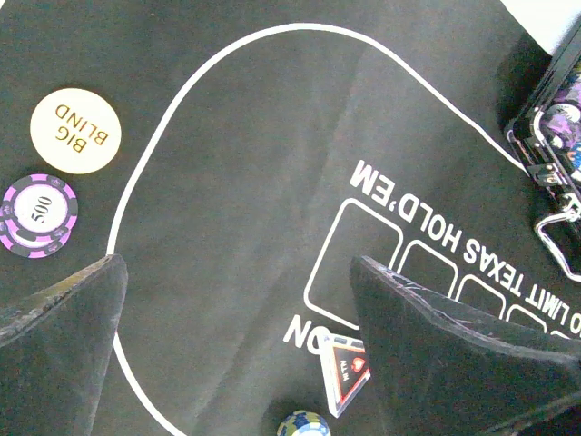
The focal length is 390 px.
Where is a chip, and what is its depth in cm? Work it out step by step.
Location: (38, 208)
Endpoints: (30, 241), (49, 176)
Size in pixels = √((49 - 30)² + (241 - 176)²) = 68 px
Real size ≈ 3.9 cm
Depth = focal length · real size / size in pixels = 390 · 3.9 / 68 = 22.4 cm
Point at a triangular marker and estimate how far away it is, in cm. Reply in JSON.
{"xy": [343, 353], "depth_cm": 30.8}
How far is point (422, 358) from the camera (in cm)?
9.0
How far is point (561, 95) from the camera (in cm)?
36.2
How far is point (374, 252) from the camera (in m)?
0.326
